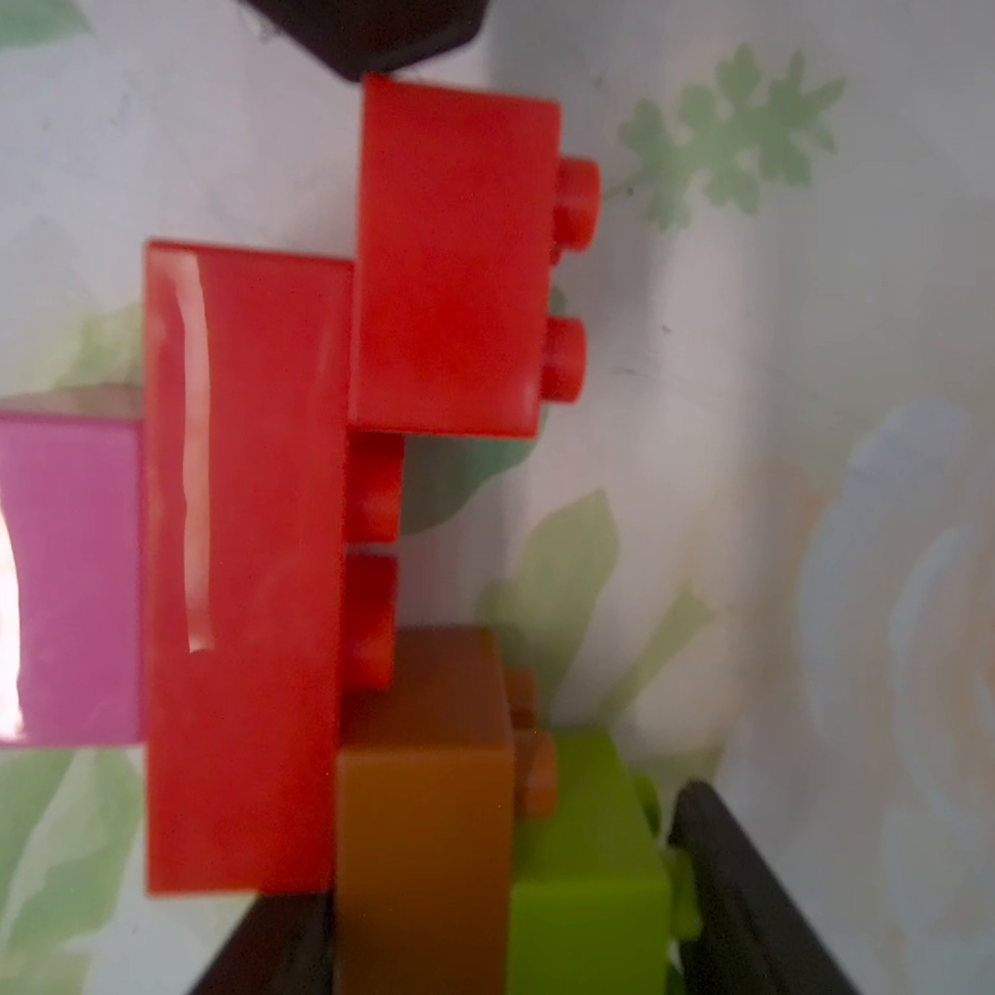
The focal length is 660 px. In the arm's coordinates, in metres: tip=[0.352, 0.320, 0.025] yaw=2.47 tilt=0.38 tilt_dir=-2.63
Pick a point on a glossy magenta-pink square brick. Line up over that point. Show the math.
Glossy magenta-pink square brick: pixel (20, 579)
Where the gripper would land: (521, 808)
Offset right in the image ≈ -0.055 m
Offset up in the image ≈ 0.039 m
Image right, in the arm's axes = (cos(yaw), sin(yaw)) = (cos(2.47), sin(2.47)) = (-0.783, 0.622)
Image up, in the arm's axes = (-sin(yaw), cos(yaw)) = (-0.622, -0.783)
Move = offset right · image right + offset up · image up = -0.055 · (-0.783, 0.622) + 0.039 · (-0.622, -0.783) = (0.019, -0.065) m
Target = tip + move = (0.352, 0.320) + (0.019, -0.065) = (0.371, 0.255) m
Distance to move = √(0.019² + (-0.065)²) = 0.068 m
Lined up already (within 0.02 m)? 0.068 ≥ 0.02, so no
